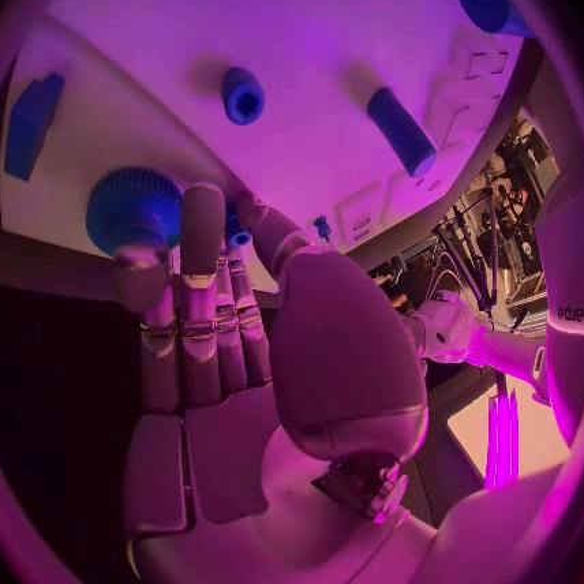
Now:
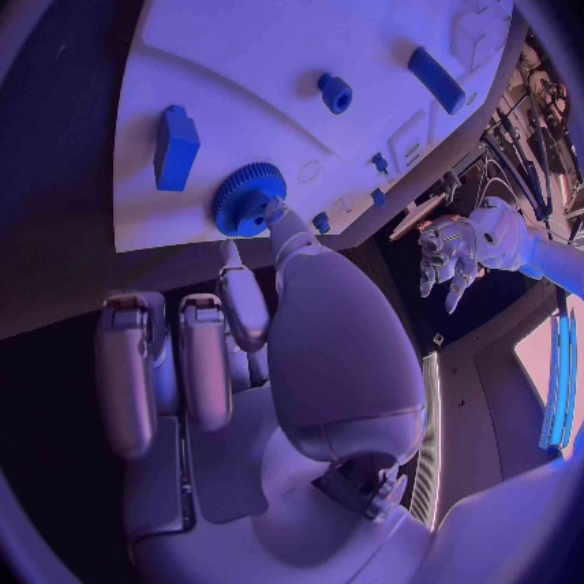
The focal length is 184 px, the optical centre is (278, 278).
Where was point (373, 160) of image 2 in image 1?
[315, 222]
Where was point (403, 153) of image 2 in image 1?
[351, 225]
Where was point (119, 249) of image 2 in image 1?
[4, 226]
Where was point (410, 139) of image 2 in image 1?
[360, 211]
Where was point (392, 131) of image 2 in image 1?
[341, 195]
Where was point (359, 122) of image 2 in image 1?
[296, 166]
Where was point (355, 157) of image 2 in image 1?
[292, 213]
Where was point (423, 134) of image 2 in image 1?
[376, 210]
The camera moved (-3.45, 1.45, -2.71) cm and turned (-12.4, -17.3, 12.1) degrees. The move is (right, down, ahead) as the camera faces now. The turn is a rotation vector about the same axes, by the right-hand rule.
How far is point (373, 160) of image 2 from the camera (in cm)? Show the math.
In image 1: (315, 222)
Lens distortion: too large to triangulate
Depth ~ 17.9 cm
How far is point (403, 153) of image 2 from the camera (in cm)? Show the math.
In image 1: (351, 225)
Lens distortion: too large to triangulate
Depth ~ 18.2 cm
